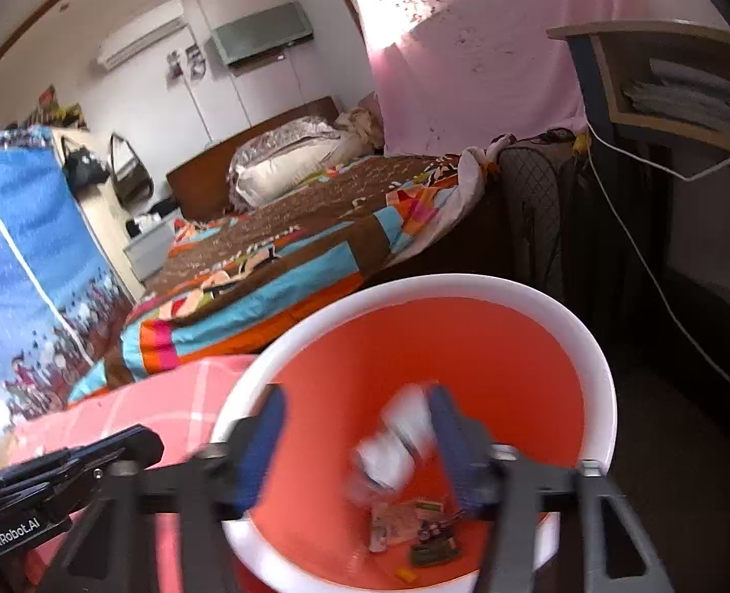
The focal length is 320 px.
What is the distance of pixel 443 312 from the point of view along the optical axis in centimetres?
28.1

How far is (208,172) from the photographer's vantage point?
6.521 feet

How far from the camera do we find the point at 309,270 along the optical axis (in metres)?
0.563

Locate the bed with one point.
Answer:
[305,234]

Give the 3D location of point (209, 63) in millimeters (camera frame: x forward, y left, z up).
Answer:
(1725, 1181, 1844)

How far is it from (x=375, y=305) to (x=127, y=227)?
238.4 centimetres

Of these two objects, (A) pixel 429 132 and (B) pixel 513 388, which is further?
(A) pixel 429 132

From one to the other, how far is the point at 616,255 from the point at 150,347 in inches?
33.53

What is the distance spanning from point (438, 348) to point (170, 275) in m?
1.238

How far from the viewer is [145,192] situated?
76.66 inches

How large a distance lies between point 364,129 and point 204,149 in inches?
49.41

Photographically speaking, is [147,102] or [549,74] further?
[147,102]

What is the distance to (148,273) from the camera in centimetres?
179.6

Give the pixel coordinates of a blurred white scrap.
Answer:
[397,449]

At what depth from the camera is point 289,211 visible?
1242mm

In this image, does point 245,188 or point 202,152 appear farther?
point 202,152

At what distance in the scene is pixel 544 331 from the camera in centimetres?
20.2

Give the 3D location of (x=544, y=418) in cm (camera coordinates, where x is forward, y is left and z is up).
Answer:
(19.2, -13.4, -8.8)

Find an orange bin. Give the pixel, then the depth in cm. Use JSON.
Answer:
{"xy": [458, 357], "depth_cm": 28.5}

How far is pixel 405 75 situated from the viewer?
1.179 m
